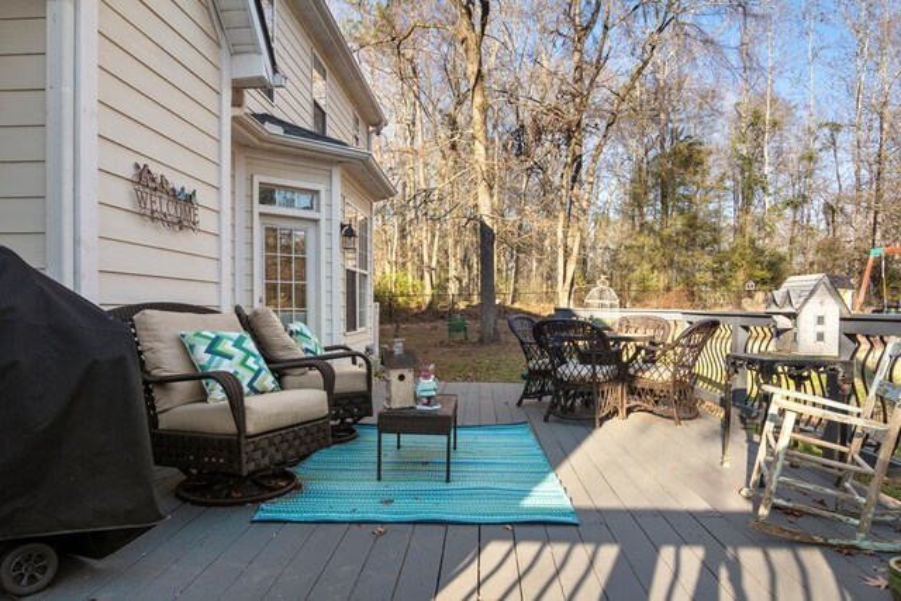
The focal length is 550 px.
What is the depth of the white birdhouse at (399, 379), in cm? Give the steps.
Edges: (405, 349), (405, 408)
Real size ≈ 34.1 cm
Size in the image = 408 − 349 = 59 px
Depth = focal length × real size ÷ size in the image = 550 × 34.1 ÷ 59 = 317.9 cm
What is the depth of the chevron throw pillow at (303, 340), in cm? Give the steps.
Edges: (291, 322), (318, 355)
Real size ≈ 32.4 cm
Size in the image = √((318 − 291)² + (355 − 322)²) = 43 px
Depth = focal length × real size ÷ size in the image = 550 × 32.4 ÷ 43 = 414.4 cm
